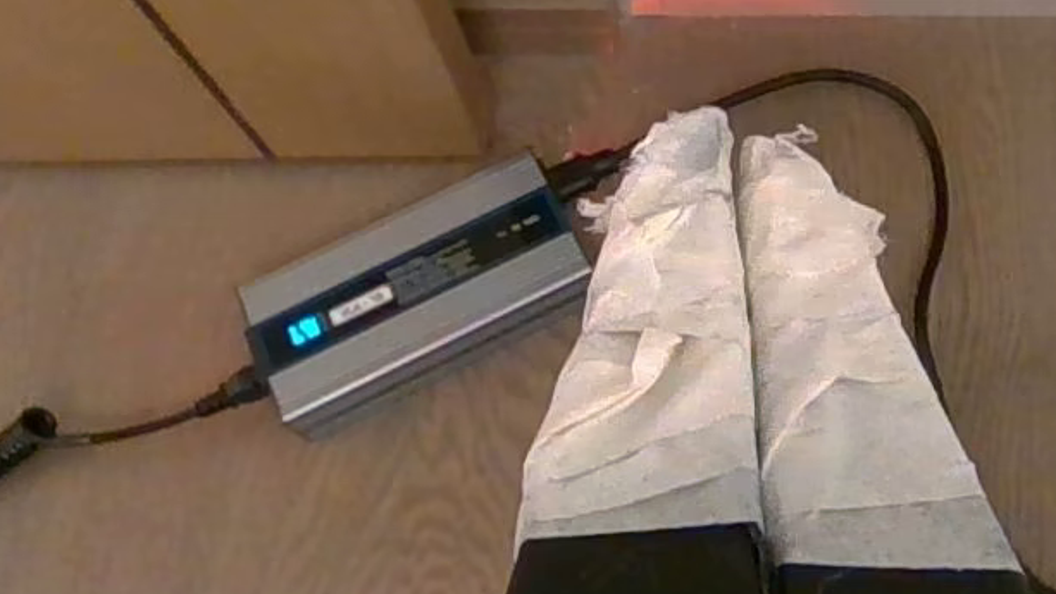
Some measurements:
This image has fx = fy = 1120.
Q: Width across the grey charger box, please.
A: Around 11.0 centimetres across.
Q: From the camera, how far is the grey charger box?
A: Looks like 75.6 centimetres.
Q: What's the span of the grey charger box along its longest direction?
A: around 22.8 centimetres
